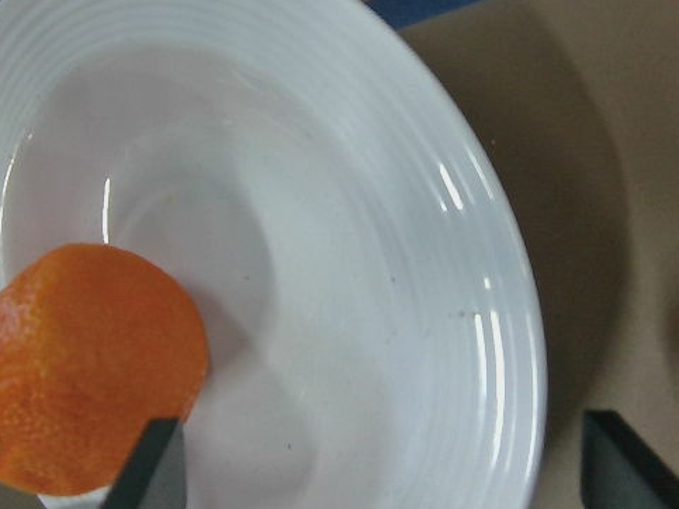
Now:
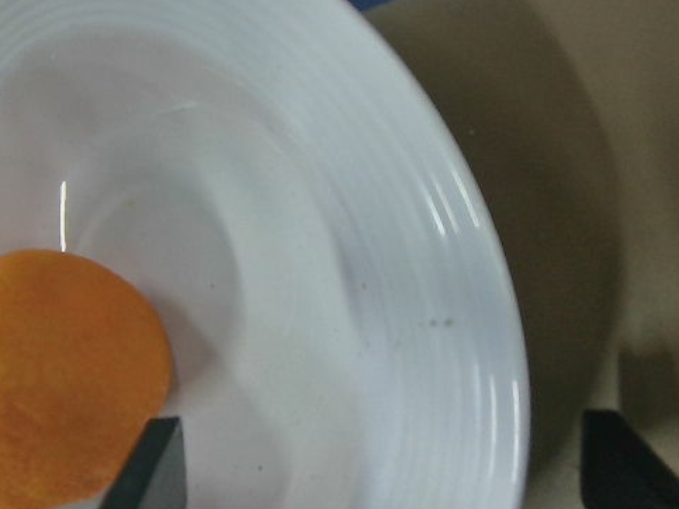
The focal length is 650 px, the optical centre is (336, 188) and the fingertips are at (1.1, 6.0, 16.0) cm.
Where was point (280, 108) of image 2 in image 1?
[315, 111]
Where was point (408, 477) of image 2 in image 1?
[435, 450]
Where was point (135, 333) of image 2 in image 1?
[177, 322]
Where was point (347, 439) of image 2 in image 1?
[374, 419]
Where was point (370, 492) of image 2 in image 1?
[398, 465]
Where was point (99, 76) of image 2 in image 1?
[144, 83]
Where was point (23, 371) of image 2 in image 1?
[84, 356]
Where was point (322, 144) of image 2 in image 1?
[359, 148]
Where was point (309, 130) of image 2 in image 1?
[345, 132]
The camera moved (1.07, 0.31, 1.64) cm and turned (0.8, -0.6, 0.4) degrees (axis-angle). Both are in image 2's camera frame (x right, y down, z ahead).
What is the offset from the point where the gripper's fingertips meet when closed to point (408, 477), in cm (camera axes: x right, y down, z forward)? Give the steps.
In image 1: (435, 450)
Lens distortion: small
Corrected for the turn = (435, 450) rotated by (-0.8, 0.6, -0.4) degrees = (444, 460)
Shift in x = 444 - 408 = 36 px
Pixels from centre = 444 - 336 = 108 px
Depth = (focal length · move right - pixels from centre · move ahead) / shift = (650 · 1.07 - 108 · 1.64) / 36 = (695.5 - 177.12) / 36 = 518.38 / 36 = 14.4 cm
Right of the camera = (x - centre x) · depth / focal length = (408 - 336) · 14.4 / 650 = 1.6 cm
Down from the camera = (y - centre y) · depth / focal length = (477 - 188) · 14.4 / 650 = 6.4 cm
Offset = (right, down, depth) - fingertips = (1.6, 6.4, 14.4) - (1.1, 6.0, 16.0) = (0.5, 0.4, -1.6) cm
Would closing now pinch that exact spot? yes
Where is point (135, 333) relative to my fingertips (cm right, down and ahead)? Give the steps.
In image 1: (177, 322)
Lens distortion: small
Corrected for the turn = (177, 322) rotated by (-0.8, 0.6, -0.4) degrees = (185, 332)
Shift in x = 185 - 135 = 50 px
Pixels from centre = 185 - 336 = -151 px
Depth = (focal length · move right - pixels from centre · move ahead) / shift = (650 · 1.07 - (-151) · 1.64) / 50 = (695.5 - (-247.64)) / 50 = 943.14 / 50 = 18.9 cm
Right of the camera = (x - centre x) · depth / focal length = (135 - 336) · 18.9 / 650 = -5.8 cm
Down from the camera = (y - centre y) · depth / focal length = (333 - 188) · 18.9 / 650 = 4.2 cm
Offset = (right, down, depth) - fingertips = (-5.8, 4.2, 18.9) - (1.1, 6.0, 16.0) = (-6.9, -1.8, 2.9) cm
Would closing now pinch that exact spot? no
